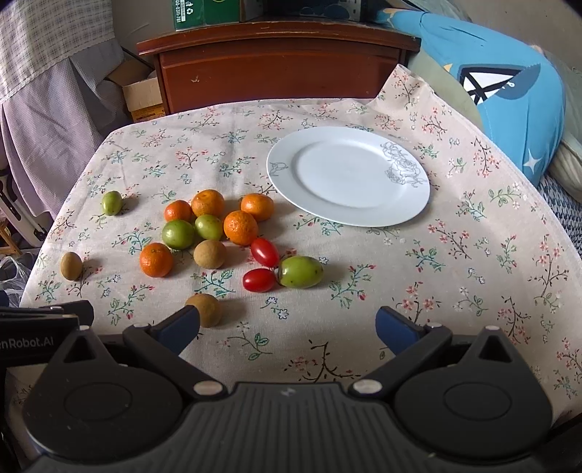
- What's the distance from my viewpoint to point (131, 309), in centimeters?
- approximately 21.1 centimeters
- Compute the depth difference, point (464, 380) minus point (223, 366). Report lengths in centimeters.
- approximately -13.2 centimeters
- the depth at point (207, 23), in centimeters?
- approximately 31.2 centimeters
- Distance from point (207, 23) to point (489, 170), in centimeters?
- approximately 46.4 centimeters
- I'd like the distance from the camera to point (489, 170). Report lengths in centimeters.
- approximately 25.7 centimeters
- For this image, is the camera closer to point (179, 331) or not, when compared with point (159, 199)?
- yes
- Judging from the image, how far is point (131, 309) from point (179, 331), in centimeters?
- approximately 14.4 centimeters
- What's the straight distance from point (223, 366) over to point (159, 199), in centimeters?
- approximately 22.0 centimeters
